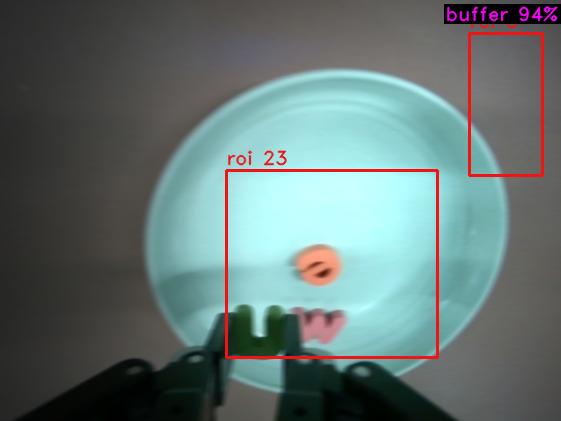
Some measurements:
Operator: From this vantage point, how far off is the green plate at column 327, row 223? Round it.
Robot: 20 cm.
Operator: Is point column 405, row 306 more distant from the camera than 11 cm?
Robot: Yes.
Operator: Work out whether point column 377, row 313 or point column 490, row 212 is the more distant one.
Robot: Point column 377, row 313.
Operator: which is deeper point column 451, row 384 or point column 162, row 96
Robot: Point column 451, row 384.
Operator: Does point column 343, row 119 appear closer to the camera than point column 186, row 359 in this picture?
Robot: No.
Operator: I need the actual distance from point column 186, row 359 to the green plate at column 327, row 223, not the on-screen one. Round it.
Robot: 11 cm.
